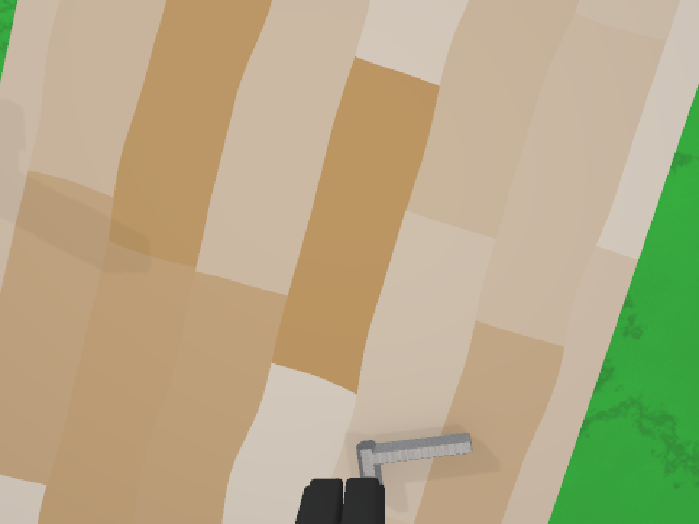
<question>how far the hex key at (408, 452) from the point at (245, 384)
1) 7.5 centimetres
2) 11.3 centimetres</question>
<answer>1) 7.5 centimetres</answer>
<question>Quick one: depth of the point at (322, 429)?
1) 23.6 centimetres
2) 35.4 centimetres</question>
<answer>1) 23.6 centimetres</answer>
<question>Camera distance of the hex key at (408, 452)?
1) 48.8 centimetres
2) 10.4 centimetres
3) 22.5 centimetres
4) 4.8 centimetres</question>
<answer>3) 22.5 centimetres</answer>
<question>Could you check if the point at (447, 359) is closer to the camera than 10 centimetres?
1) Yes
2) No</question>
<answer>2) No</answer>
<question>Tell me how far into the scene the point at (45, 141) sits, measured from the camera.
1) 23.1 centimetres
2) 14.6 centimetres</question>
<answer>1) 23.1 centimetres</answer>
<question>Depth to the point at (245, 384), please.
1) 23.7 centimetres
2) 15.9 centimetres</question>
<answer>1) 23.7 centimetres</answer>
<question>Along the viewing direction, how far away is the point at (515, 256)?
1) 35.5 centimetres
2) 57.9 centimetres
3) 21.7 centimetres</question>
<answer>3) 21.7 centimetres</answer>
